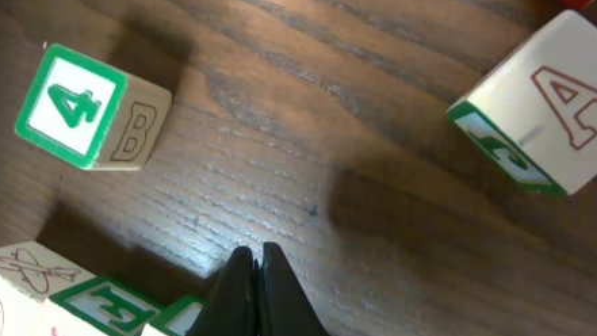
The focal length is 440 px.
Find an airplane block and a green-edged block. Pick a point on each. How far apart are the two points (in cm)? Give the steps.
Airplane block: at (7, 278), depth ≈ 12.5 cm
Green-edged block: at (504, 151), depth ≈ 10.6 cm
Offset across the image ≈ 13.7 cm
Depth offset = 12.5 − 10.6 = 1.9 cm
Straight-line distance = √(offset across the image² + depth offset²) = √(13.7² + 1.9²) = 13.8 cm
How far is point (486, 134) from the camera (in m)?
0.109
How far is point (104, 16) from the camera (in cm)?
16.0
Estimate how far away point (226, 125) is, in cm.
14.4
